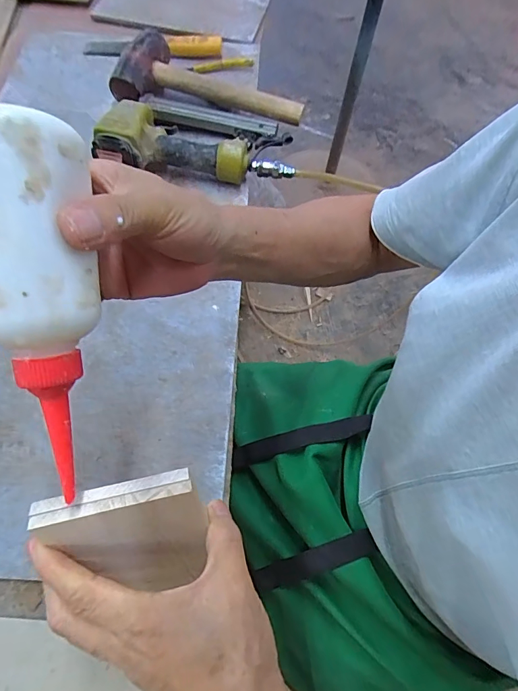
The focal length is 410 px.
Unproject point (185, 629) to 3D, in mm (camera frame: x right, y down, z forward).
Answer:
(-38, 147, 211)

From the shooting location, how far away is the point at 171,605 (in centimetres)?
21.7

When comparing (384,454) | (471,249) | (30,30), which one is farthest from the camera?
(30,30)

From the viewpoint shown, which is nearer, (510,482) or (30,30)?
(510,482)

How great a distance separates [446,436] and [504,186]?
0.17 m

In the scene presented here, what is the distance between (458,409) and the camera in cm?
25.5

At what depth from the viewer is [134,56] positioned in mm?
587

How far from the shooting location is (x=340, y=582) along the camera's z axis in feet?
1.30

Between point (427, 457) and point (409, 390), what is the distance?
1.91 inches

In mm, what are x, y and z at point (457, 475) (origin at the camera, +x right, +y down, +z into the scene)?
(128, 83, 261)

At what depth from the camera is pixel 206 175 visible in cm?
55.5

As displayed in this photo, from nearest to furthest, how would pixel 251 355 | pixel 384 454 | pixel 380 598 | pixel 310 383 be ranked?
pixel 384 454 < pixel 380 598 < pixel 310 383 < pixel 251 355

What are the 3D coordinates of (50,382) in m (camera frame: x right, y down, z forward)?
(-0.096, 0.017, 0.187)

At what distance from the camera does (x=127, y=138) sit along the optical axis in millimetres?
511

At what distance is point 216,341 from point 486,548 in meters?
0.32

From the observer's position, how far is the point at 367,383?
0.49 metres

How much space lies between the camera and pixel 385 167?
162.2 cm

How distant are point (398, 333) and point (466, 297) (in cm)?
103.0

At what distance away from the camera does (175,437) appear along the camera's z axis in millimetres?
417

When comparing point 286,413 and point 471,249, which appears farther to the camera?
point 286,413

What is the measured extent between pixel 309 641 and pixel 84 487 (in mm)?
283

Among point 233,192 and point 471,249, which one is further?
point 233,192

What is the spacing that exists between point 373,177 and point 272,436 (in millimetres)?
1416
